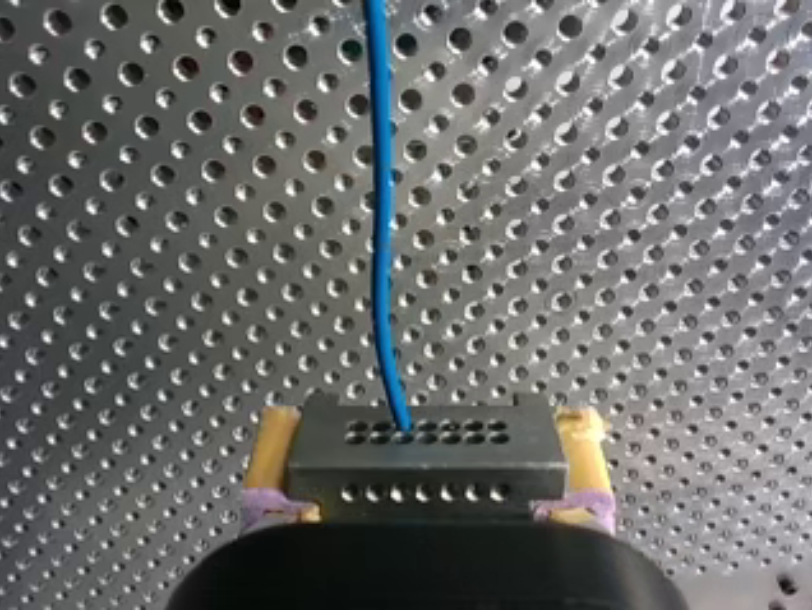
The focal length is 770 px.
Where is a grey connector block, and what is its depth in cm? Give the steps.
Pixel: (425, 465)
Opposite edges: (287, 458), (563, 458)
Span in the image = 563 - 287 = 276 px
True span ≈ 4.1 cm
Depth = focal length · true span / span in the image = 770 · 4.1 / 276 = 11.4 cm
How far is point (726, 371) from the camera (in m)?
0.380
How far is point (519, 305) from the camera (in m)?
0.355
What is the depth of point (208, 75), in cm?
28.3
